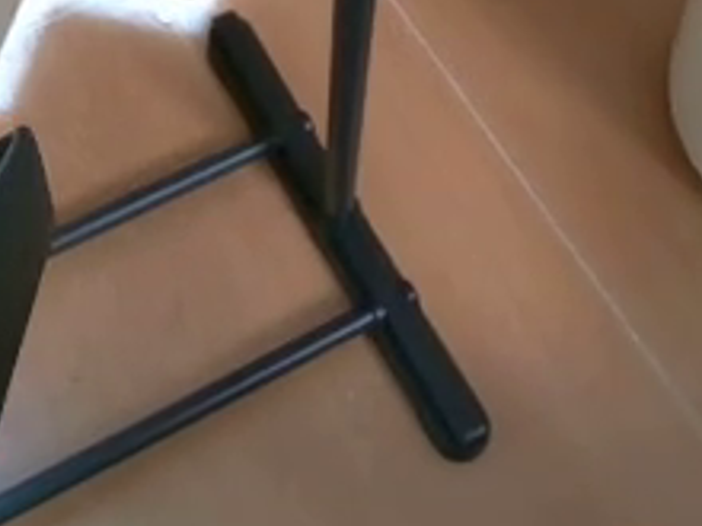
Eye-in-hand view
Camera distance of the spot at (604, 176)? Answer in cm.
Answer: 84.2
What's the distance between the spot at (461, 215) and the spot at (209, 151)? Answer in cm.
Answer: 20.7
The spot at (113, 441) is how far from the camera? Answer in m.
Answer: 0.730
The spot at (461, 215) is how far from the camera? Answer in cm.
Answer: 82.3
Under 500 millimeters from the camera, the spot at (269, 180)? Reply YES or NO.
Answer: NO
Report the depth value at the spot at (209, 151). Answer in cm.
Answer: 83.2
